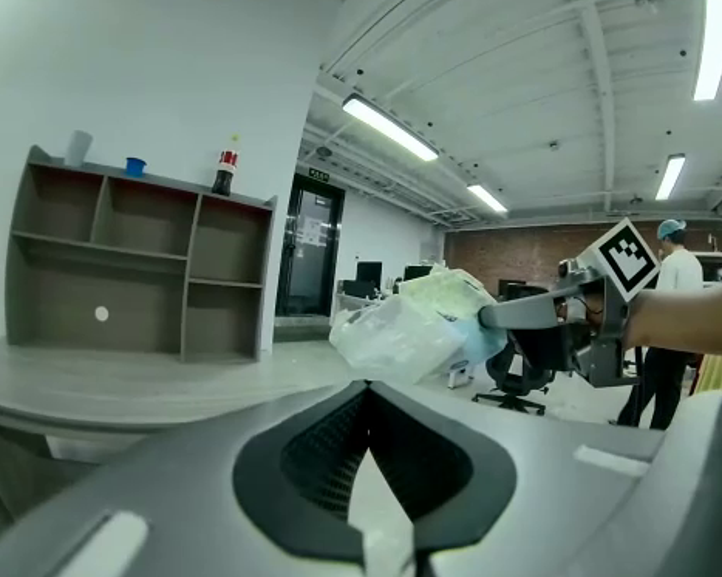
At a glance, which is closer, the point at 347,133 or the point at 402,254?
the point at 347,133

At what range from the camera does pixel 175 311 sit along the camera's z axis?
0.715 metres

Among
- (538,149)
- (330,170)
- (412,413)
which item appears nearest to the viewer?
(412,413)

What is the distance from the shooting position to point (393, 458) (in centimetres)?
8.8

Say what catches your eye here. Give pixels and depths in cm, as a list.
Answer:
- pack (407, 328): 20.1 cm

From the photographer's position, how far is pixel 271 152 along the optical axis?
85.6 centimetres

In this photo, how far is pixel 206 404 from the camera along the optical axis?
1.566ft

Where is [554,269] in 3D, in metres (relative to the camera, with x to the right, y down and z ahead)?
(3.813, -0.309, 3.801)

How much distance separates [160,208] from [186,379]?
0.576 metres

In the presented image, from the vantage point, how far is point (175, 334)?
2.360ft

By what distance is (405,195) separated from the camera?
14.561 ft

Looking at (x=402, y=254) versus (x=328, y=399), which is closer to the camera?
(x=328, y=399)

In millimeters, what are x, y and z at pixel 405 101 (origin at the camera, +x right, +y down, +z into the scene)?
(458, -1932, 1962)

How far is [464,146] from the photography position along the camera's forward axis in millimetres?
2558

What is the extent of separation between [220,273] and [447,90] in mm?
2439

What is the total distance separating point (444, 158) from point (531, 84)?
1.582 m

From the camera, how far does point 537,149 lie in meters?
2.199

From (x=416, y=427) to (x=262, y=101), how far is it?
119.2 centimetres
